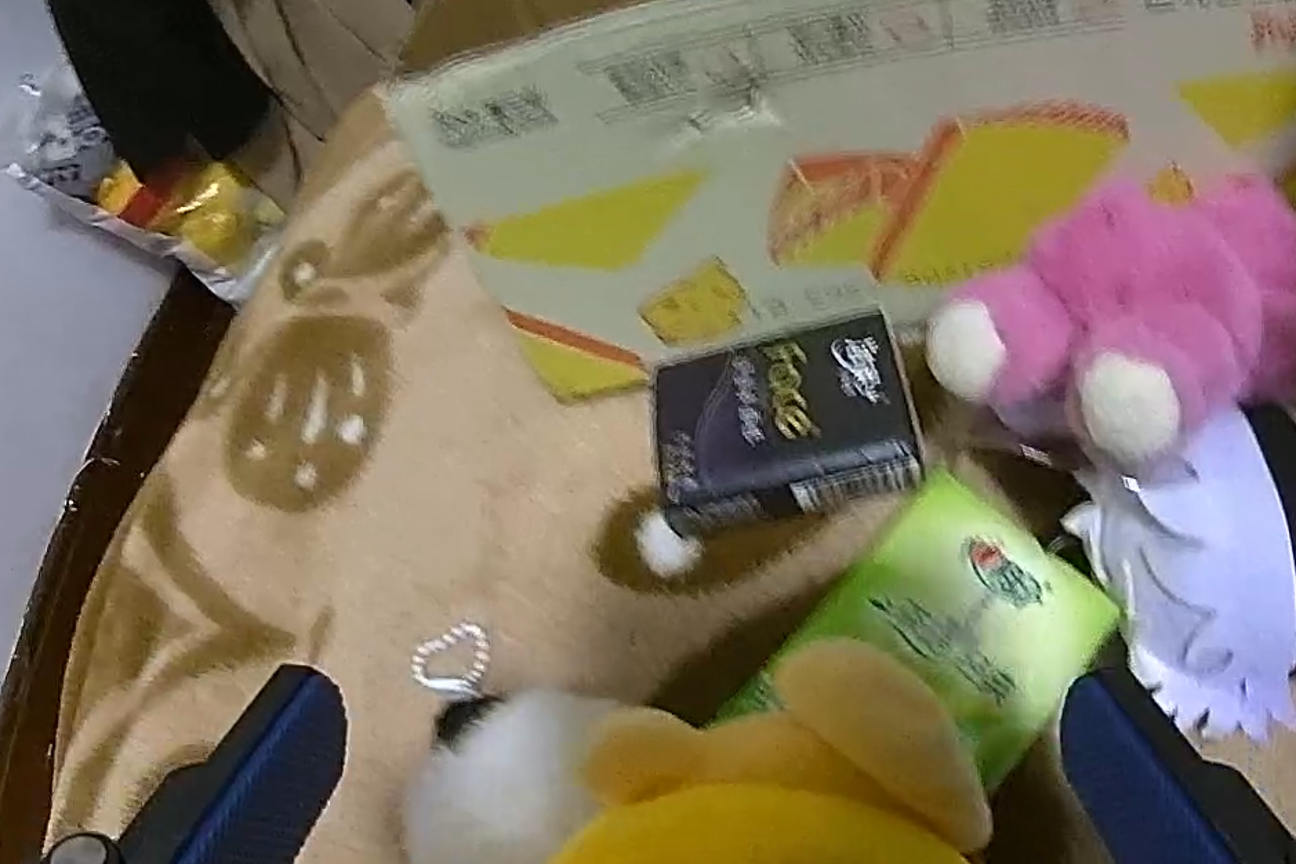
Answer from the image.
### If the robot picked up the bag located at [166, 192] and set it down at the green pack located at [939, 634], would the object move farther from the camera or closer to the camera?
closer

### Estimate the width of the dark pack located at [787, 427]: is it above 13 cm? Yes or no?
no

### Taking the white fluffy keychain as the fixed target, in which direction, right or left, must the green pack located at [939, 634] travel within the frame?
left

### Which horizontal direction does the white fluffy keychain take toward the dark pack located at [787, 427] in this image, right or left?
right

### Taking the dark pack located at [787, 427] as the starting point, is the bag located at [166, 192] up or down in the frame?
up

